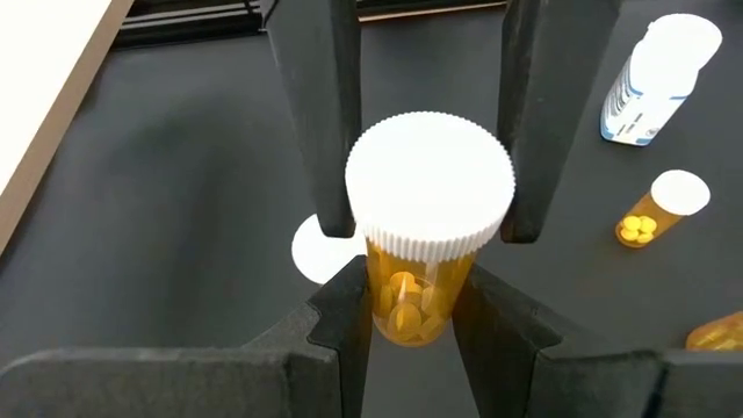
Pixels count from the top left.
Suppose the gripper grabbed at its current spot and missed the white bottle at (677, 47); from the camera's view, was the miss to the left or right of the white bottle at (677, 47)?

left

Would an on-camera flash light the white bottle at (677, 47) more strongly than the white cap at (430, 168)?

no

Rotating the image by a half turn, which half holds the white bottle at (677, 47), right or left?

left

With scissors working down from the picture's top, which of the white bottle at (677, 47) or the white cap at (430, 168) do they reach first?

the white bottle

